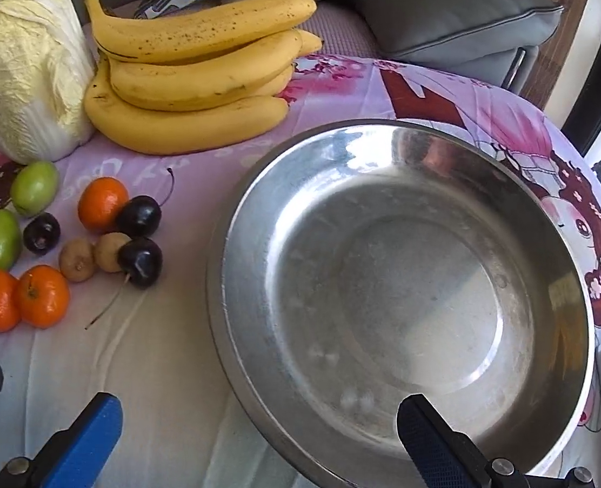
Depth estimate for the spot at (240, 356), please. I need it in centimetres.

about 12.3 cm

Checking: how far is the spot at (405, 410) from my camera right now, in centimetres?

about 9.7 cm

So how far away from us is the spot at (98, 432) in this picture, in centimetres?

about 7.0 cm

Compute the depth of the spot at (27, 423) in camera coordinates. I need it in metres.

about 0.112 m

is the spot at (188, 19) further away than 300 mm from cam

no

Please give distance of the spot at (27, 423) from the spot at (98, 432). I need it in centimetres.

about 10.5 cm

